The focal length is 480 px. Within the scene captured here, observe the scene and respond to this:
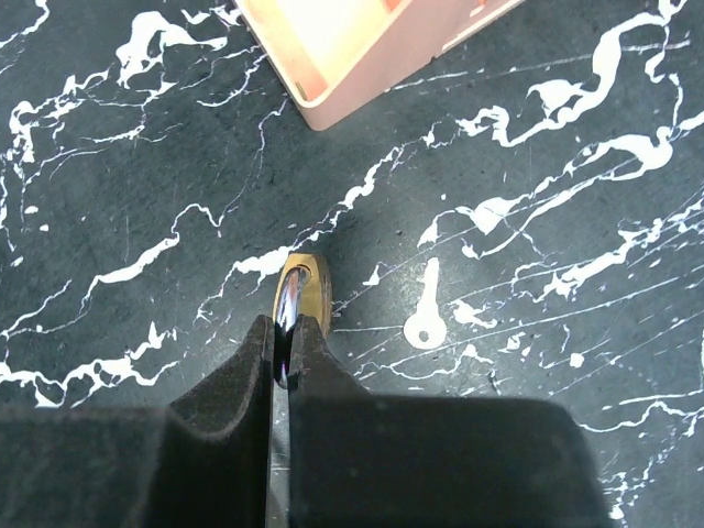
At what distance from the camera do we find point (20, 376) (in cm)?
23.9

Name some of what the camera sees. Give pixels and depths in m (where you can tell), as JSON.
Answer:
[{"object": "small brass padlock", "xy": [305, 288]}, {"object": "orange organizer", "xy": [374, 44], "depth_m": 0.165}, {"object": "marbled table", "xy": [10, 274], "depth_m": 0.237}]

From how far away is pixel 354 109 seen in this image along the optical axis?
22.8cm

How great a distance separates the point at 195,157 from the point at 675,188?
8.89 inches

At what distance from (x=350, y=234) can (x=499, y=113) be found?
8.9 cm

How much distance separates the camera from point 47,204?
0.23 meters

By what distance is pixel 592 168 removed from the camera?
0.23m

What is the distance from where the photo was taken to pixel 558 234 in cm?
23.0

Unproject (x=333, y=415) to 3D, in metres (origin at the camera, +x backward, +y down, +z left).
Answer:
(-0.034, 0.011, 0.001)

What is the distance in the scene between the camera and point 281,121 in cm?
23.1

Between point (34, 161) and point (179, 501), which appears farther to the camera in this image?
point (34, 161)

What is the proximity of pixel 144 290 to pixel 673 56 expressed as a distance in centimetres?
27.2

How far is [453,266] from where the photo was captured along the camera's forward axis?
232 millimetres

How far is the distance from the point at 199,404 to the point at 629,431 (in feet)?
0.74

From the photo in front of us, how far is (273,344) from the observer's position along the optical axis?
0.12 metres

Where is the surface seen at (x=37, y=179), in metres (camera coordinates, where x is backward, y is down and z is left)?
(-0.235, -0.044, 0.164)

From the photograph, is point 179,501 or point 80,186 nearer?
point 179,501
